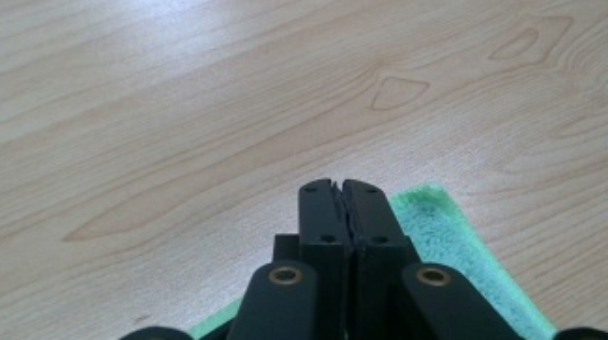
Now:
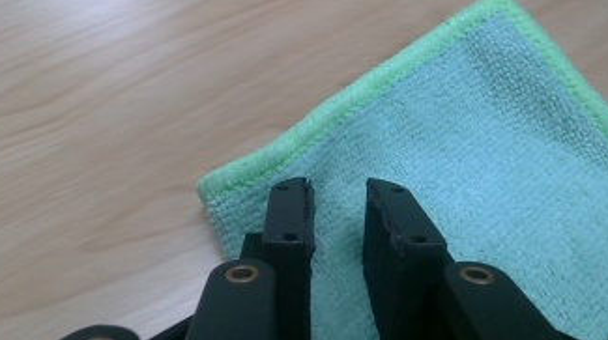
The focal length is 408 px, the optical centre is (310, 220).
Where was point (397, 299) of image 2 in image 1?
on the gripper
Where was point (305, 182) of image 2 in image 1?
on the gripper
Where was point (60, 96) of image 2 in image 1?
[148, 220]
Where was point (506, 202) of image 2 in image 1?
out of view
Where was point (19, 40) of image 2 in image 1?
[119, 161]
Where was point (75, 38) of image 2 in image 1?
[166, 163]
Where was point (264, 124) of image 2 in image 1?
hidden
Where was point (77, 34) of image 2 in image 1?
[168, 159]
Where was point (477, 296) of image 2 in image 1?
on the gripper
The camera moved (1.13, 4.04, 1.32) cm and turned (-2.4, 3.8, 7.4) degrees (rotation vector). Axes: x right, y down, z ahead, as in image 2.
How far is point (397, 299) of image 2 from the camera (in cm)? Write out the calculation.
Same point in image 1: it moves with the camera, so can't triangulate
Depth ≈ 7.9 cm
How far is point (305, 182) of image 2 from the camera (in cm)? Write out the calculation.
Same point in image 1: it moves with the camera, so can't triangulate
Depth ≈ 10.2 cm
